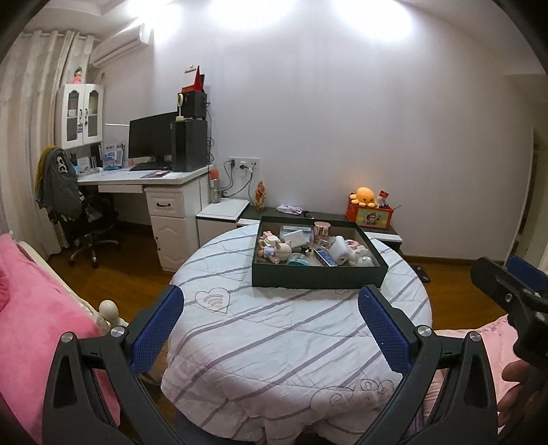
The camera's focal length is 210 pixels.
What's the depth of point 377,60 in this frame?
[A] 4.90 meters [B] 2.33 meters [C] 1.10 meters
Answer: [C] 1.10 meters
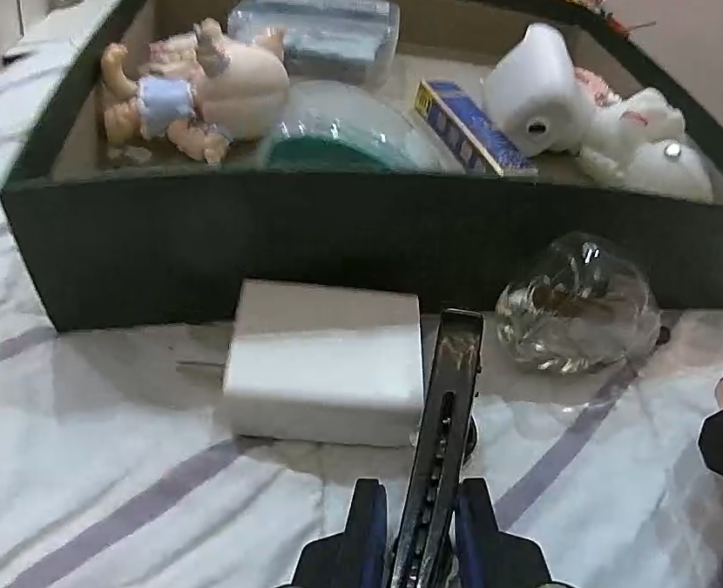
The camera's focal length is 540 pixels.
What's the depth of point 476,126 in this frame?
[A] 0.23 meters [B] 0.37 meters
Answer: [A] 0.23 meters
